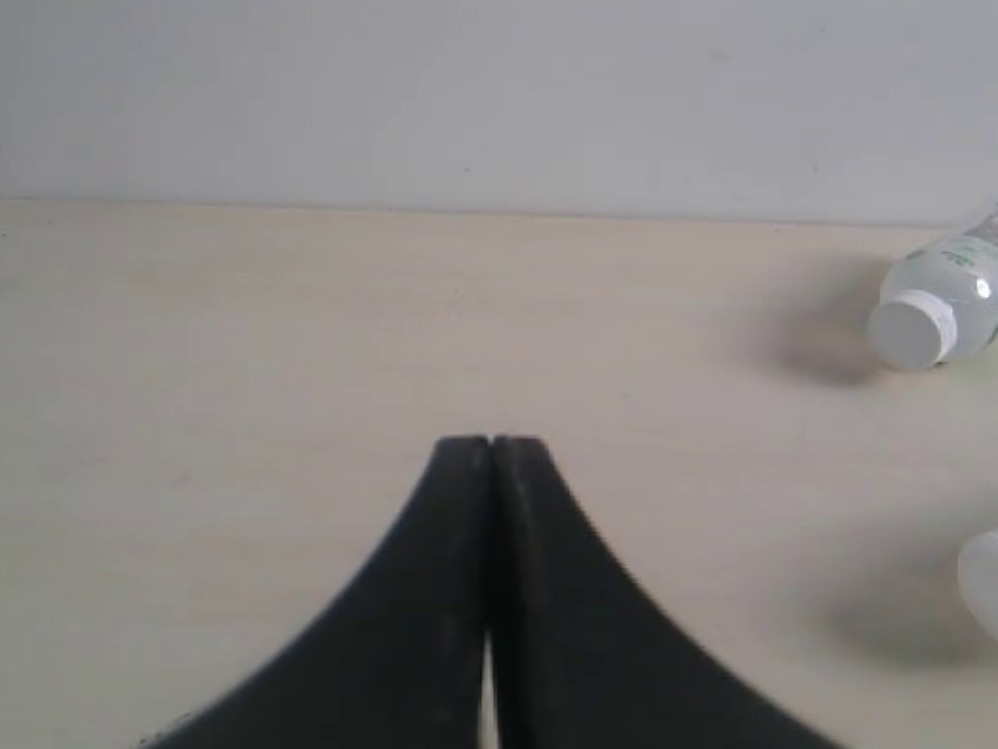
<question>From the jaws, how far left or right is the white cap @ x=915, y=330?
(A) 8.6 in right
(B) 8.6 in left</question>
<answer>A</answer>
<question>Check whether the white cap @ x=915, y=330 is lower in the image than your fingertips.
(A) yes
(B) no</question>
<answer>B</answer>
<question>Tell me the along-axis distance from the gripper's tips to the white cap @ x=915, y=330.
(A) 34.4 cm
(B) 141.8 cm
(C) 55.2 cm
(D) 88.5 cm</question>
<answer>A</answer>
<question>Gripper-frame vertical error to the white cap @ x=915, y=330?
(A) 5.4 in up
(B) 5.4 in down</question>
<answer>B</answer>
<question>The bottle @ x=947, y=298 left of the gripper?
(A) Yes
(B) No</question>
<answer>B</answer>
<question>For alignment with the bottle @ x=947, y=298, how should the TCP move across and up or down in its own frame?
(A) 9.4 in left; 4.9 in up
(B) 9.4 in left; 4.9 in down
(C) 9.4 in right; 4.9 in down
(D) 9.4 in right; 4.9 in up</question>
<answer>C</answer>
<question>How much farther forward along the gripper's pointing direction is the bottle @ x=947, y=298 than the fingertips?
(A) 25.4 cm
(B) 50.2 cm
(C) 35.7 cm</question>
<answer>C</answer>
